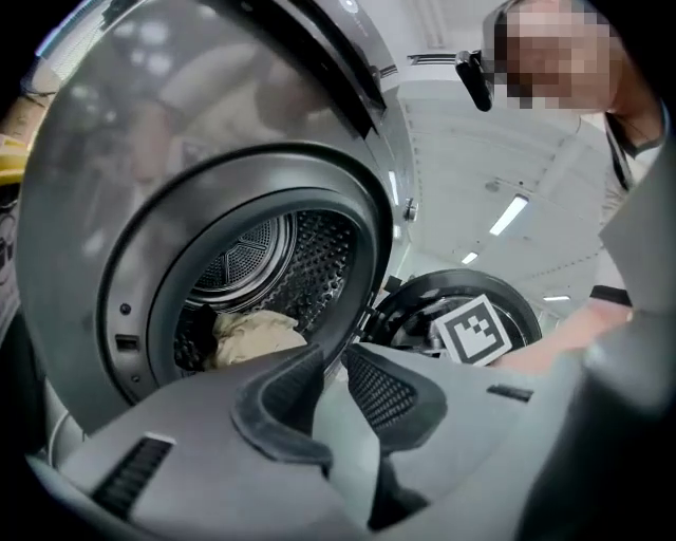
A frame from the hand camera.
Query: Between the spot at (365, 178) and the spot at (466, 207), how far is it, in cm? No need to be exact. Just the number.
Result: 349
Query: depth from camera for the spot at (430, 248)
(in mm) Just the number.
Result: 5456
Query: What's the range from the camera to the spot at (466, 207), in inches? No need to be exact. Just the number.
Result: 97
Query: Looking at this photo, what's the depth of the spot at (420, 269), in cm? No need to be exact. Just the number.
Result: 532
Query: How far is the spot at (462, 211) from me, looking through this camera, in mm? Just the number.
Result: 2657
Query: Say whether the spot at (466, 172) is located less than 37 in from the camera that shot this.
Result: No
